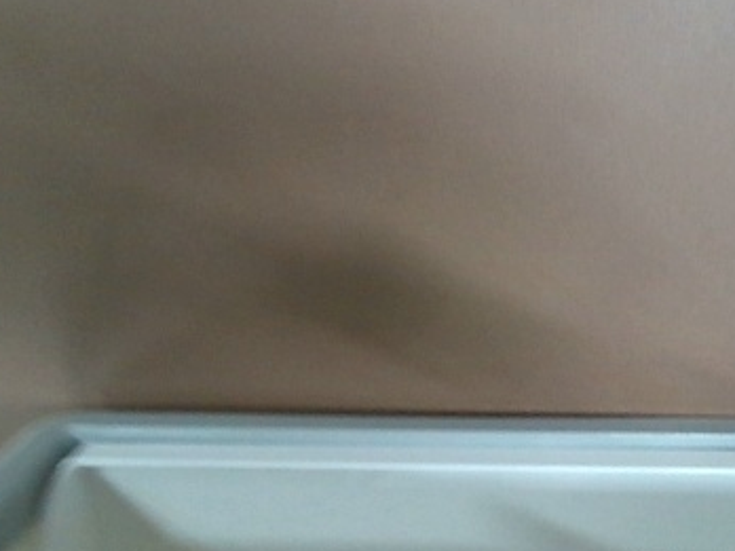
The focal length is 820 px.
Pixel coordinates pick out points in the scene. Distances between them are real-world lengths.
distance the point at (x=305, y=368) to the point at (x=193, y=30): 11.4 centimeters
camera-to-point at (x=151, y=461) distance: 27.6 centimeters
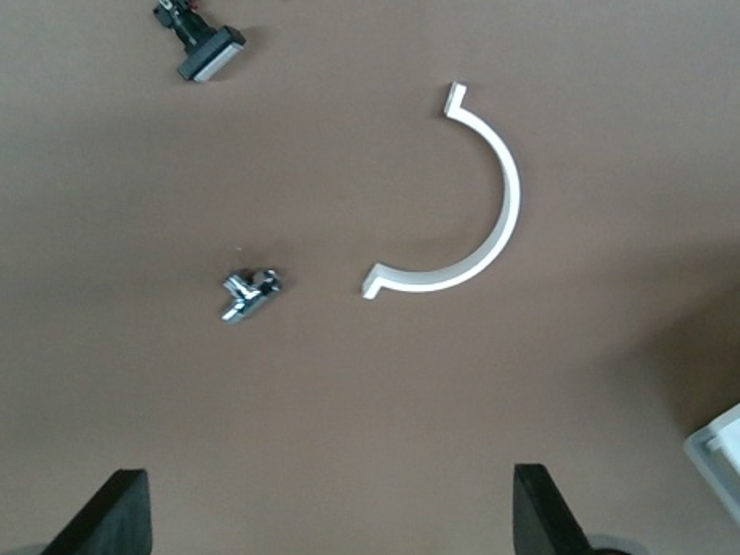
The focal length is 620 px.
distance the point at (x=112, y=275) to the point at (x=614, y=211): 44.4 centimeters
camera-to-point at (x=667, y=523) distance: 67.2 centimeters
